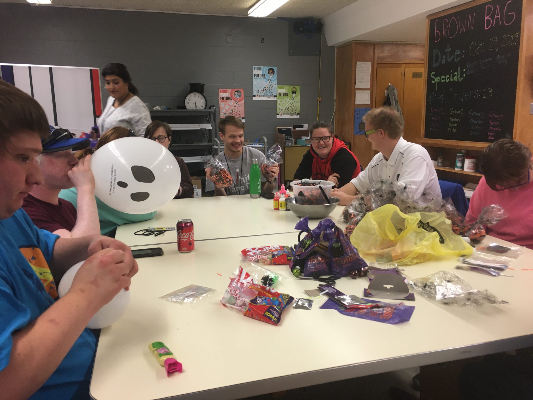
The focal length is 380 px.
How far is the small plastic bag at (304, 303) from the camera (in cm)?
110.5
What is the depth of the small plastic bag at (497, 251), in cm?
150.9
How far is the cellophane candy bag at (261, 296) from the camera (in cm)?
108.4
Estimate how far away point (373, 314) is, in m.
1.042
